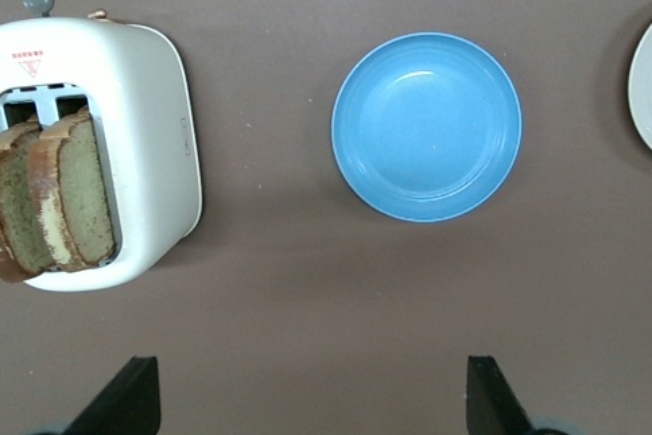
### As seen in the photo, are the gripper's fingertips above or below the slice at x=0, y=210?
below

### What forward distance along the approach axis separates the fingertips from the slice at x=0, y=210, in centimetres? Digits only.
18.8

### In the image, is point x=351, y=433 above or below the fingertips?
below

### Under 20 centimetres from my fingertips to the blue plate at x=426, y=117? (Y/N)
N

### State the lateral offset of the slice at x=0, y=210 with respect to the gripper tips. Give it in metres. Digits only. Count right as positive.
-0.225

